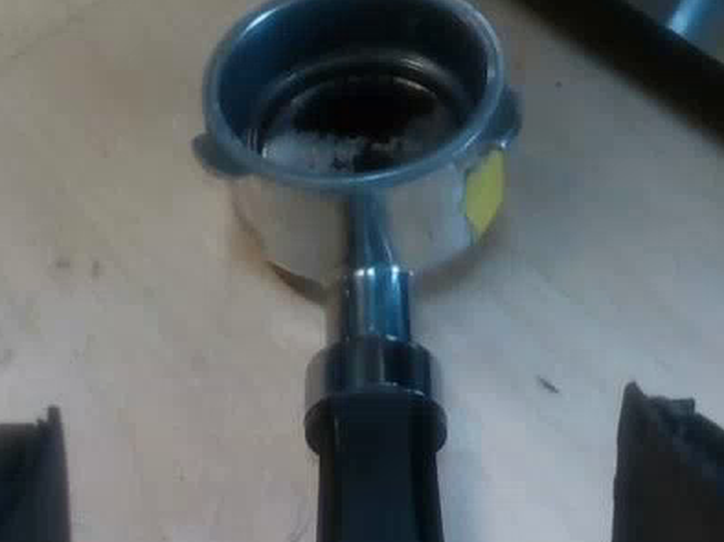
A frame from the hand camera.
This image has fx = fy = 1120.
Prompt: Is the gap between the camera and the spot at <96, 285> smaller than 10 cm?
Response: No

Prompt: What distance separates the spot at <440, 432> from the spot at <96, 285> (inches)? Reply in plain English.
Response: The vector from the spot at <440, 432> to the spot at <96, 285> has a length of 3.2 in.

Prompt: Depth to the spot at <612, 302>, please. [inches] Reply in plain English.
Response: From the lens, the spot at <612, 302> is about 9.6 in away.

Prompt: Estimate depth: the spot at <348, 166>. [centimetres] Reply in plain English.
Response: Along the camera's viewing axis, the spot at <348, 166> is 23.5 cm out.

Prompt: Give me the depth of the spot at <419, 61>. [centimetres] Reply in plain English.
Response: The camera sees the spot at <419, 61> at a depth of 24.1 cm.

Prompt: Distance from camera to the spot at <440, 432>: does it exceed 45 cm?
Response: No

